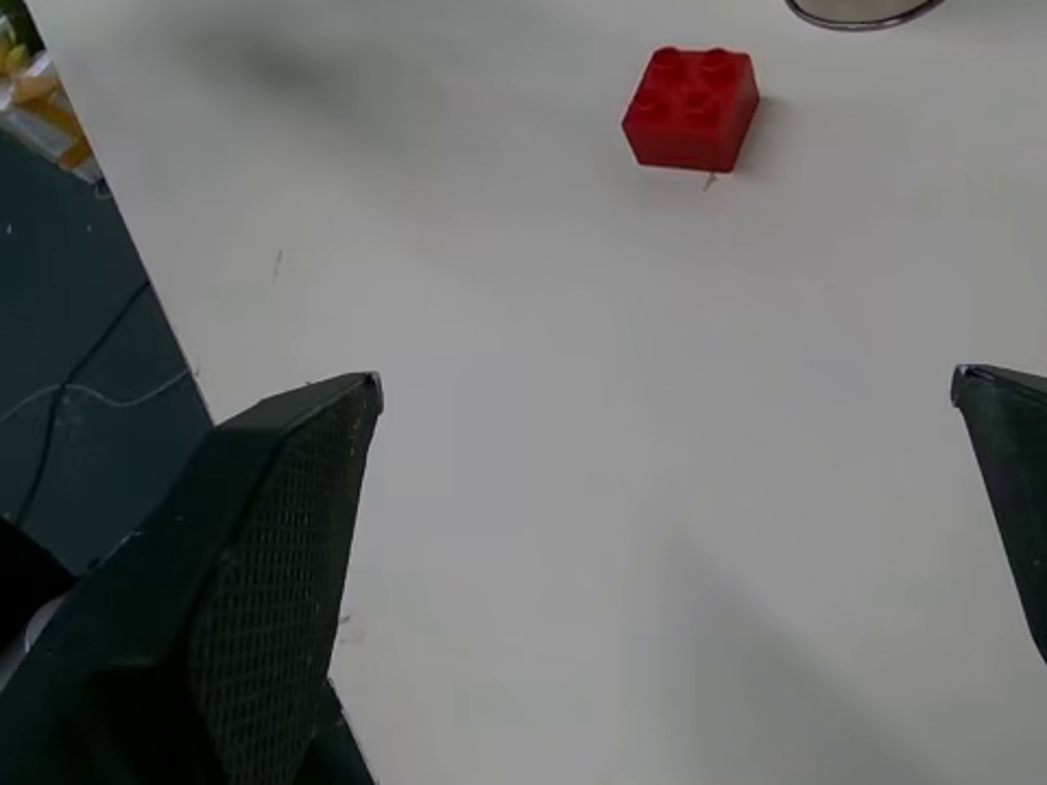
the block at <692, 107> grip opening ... 37 millimetres
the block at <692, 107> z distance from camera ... 245 millimetres
